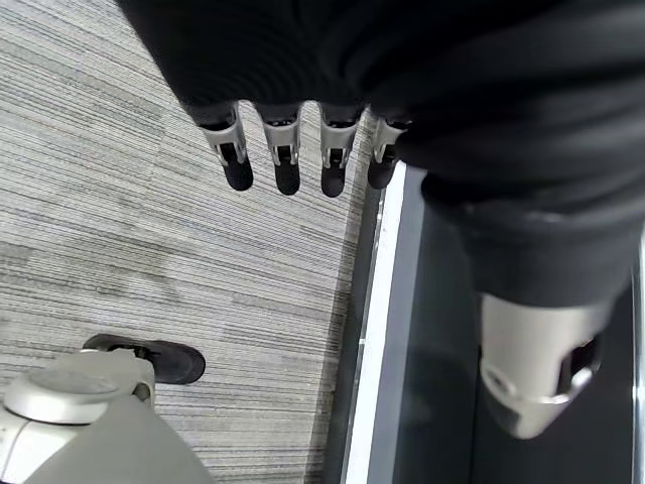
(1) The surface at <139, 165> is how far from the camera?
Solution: 0.571 m
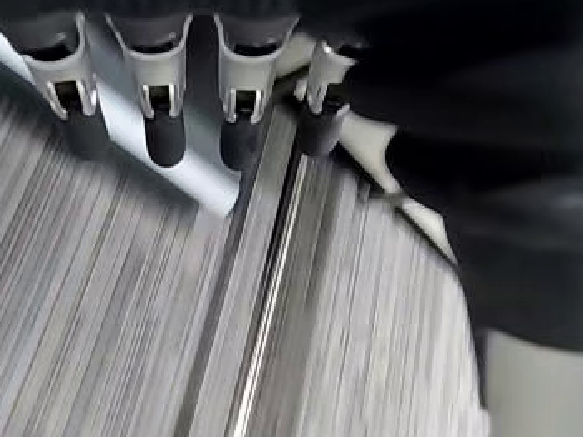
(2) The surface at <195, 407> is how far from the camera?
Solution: 0.833 m
